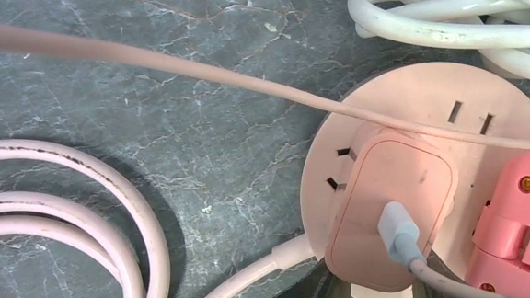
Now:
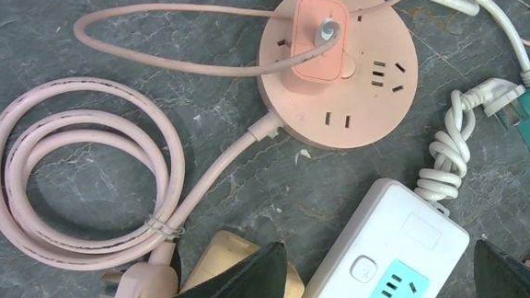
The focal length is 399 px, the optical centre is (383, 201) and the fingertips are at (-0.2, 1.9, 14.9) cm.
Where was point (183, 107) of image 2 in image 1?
[190, 191]
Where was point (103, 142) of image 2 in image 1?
[58, 239]
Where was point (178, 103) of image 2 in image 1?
[183, 185]
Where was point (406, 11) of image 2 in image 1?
out of view
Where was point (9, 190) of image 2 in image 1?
out of view
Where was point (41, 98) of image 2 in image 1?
out of view
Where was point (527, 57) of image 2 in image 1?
out of view
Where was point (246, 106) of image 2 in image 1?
[280, 203]
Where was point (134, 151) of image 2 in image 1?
[100, 257]
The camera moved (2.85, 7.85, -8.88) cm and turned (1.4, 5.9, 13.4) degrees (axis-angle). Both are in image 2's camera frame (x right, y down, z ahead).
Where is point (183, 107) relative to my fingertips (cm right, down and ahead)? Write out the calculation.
Match in image 1: (190, 191)
Lens distortion: small
Corrected for the turn = (190, 191) rotated by (-1.4, -5.9, -13.4) degrees = (141, 253)
Disparity in y = 253 - 107 = 146 px
Pixels from centre = 253 - 201 = 52 px
Depth = (focal length * move down - pixels from centre * move ahead) / disparity = (399 * 7.85 - 52 * (-8.88)) / 146 = (3132.15 - (-461.76)) / 146 = 3593.91 / 146 = 24.6 cm
Right of the camera = (x - centre x) * depth / focal length = (183 - 383) * 24.6 / 399 = -12.3 cm
Down from the camera = (y - centre y) * depth / focal length = (107 - 201) * 24.6 / 399 = -5.8 cm
Offset = (right, down, depth) - fingertips = (-12.3, -5.8, 24.6) - (-0.2, 1.9, 14.9) = (-12.1, -7.7, 9.7) cm
Would the fingertips close on that exact spot? no
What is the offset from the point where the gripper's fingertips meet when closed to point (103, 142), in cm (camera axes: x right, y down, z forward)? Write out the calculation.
Match in image 1: (58, 239)
Lens distortion: small
Corrected for the turn = (58, 239) rotated by (-1.4, -5.9, -13.4) degrees = (3, 340)
Disparity in y = 340 - 142 = 198 px
Pixels from centre = 340 - 201 = 139 px
Depth = (focal length * move down - pixels from centre * move ahead) / disparity = (399 * 7.85 - 139 * (-8.88)) / 198 = (3132.15 - (-1234.32)) / 198 = 4366.47 / 198 = 22.1 cm
Right of the camera: about -15.7 cm
Down from the camera: about -3.3 cm
Offset = (right, down, depth) - fingertips = (-15.7, -3.3, 22.1) - (-0.2, 1.9, 14.9) = (-15.5, -5.2, 7.2) cm
Would the fingertips close on that exact spot? no
